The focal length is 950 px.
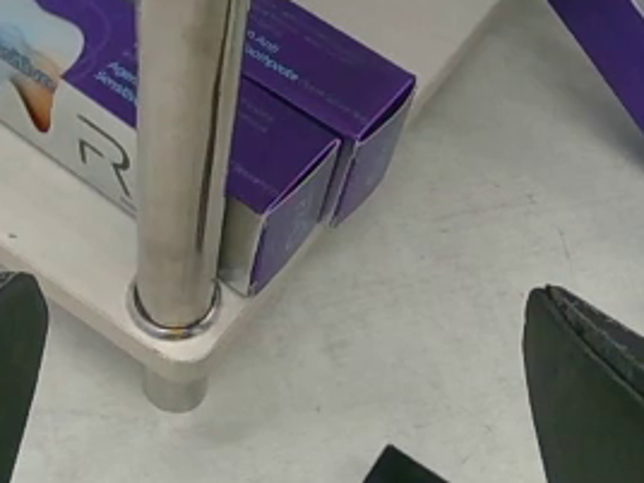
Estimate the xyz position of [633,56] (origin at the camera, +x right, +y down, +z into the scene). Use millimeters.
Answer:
(139, -83, 418)

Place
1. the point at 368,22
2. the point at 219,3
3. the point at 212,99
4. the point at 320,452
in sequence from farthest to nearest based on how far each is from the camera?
the point at 368,22, the point at 320,452, the point at 212,99, the point at 219,3

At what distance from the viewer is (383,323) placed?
392 mm

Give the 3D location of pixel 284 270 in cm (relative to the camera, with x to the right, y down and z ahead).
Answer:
(-1.3, 1.0, 32.8)

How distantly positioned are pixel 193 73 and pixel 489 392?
22.2 cm

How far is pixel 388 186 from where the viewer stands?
431 millimetres

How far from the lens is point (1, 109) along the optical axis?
0.33 metres

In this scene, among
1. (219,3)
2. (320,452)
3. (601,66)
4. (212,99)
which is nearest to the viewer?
(219,3)

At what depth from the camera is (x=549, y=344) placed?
13.9 centimetres

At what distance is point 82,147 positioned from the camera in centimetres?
31.2

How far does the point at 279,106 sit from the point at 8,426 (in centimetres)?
18.2

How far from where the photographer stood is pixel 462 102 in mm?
466

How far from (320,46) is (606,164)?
198 mm

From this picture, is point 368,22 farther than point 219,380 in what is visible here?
Yes

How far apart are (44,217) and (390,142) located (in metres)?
0.12

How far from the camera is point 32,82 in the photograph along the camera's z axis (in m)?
0.31

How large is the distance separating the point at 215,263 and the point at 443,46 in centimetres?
16.5

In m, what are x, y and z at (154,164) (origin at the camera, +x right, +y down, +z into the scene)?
(-0.042, -0.020, 0.239)

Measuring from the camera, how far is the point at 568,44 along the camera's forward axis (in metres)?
0.50

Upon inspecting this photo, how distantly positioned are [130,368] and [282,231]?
0.10 meters

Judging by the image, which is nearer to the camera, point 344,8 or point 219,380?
point 219,380

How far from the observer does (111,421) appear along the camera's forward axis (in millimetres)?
352

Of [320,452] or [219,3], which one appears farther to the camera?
[320,452]
